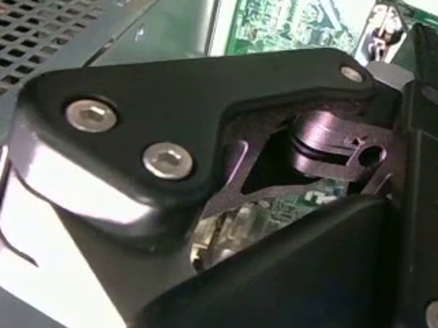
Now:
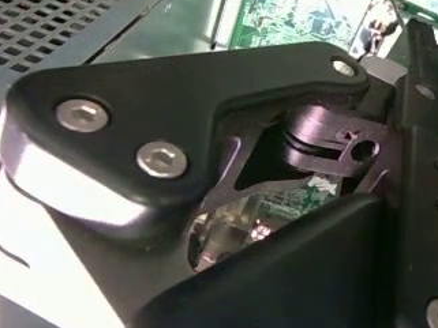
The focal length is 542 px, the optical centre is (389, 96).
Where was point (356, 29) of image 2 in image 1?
[358, 38]
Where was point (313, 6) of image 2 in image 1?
[309, 16]
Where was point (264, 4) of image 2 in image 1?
[257, 16]
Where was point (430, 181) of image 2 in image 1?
on the gripper
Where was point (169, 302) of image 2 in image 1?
on the gripper
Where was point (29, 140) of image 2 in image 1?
on the gripper
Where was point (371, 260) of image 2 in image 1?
on the gripper
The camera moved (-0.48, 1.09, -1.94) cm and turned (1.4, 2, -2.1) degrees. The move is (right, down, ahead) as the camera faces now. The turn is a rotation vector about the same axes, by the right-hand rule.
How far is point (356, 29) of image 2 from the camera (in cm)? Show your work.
Same point in image 1: (358, 38)
Lens distortion: small
Corrected for the turn = (358, 38) rotated by (-1.4, -2, 2.1) degrees = (341, 50)
Disparity in y = 50 − 29 = 21 px
Pixels from centre = 50 − 96 = -46 px
Depth = (focal length × move down − pixels from centre × move ahead) / disparity = (542 × 1.09 − (-46) × (-1.94)) / 21 = (590.78 − 89.24) / 21 = 501.54 / 21 = 23.9 cm
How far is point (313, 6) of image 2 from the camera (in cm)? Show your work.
Same point in image 1: (309, 16)
Lens distortion: small
Corrected for the turn = (309, 16) rotated by (-1.4, -2, 2.1) degrees = (293, 26)
Disparity in x = 293 − 313 = -20 px
Pixels from centre = 293 − 389 = -96 px
Depth = (focal length × move right − pixels from centre × move ahead) / disparity = (542 × (-0.48) − (-96) × (-1.94)) / (-20) = (-260.16 − 186.24) / (-20) = -446.4 / (-20) = 22.3 cm
